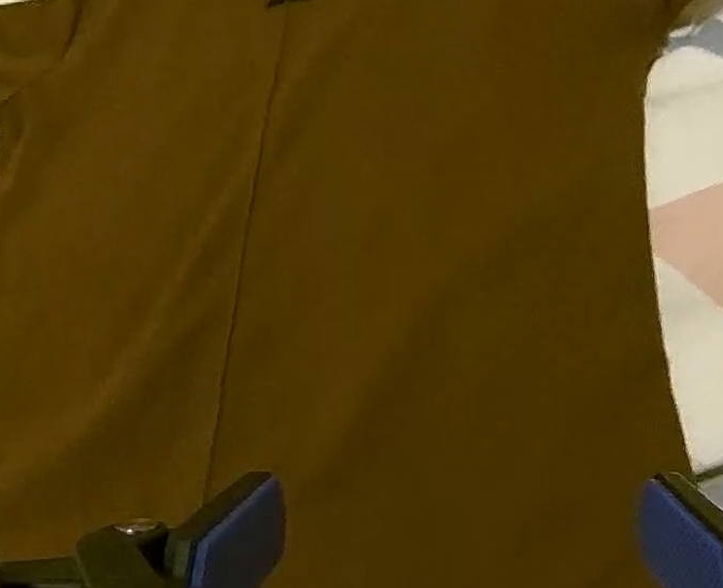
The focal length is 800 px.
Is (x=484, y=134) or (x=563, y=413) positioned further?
(x=484, y=134)

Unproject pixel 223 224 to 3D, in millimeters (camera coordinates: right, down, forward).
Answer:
(-72, -36, 414)

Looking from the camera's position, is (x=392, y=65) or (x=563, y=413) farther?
(x=392, y=65)

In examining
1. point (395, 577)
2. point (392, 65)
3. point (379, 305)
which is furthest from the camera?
point (392, 65)

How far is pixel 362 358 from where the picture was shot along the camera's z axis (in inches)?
14.15

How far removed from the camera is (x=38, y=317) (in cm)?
43.0

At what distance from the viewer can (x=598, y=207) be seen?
35.1 centimetres

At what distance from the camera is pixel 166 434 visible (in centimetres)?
37.4

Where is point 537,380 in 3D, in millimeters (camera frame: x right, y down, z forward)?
(74, 37, 331)

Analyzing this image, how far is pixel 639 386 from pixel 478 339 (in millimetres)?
73

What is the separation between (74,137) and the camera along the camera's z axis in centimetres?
49.3

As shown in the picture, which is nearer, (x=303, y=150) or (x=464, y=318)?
(x=464, y=318)

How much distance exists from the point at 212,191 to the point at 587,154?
20.0 cm

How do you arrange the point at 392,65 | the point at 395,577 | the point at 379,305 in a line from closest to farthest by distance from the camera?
the point at 395,577
the point at 379,305
the point at 392,65

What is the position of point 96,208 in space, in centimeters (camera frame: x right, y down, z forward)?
(-15.7, -5.0, 45.5)

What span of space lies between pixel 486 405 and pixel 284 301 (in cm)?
11.1

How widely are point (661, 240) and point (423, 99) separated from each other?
0.485 feet

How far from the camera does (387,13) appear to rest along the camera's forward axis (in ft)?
1.471

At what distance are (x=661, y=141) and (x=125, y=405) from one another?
0.292 m

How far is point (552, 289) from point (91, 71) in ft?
1.157

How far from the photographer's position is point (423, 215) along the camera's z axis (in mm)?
380

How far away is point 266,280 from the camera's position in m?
0.392

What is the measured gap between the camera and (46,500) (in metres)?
0.382
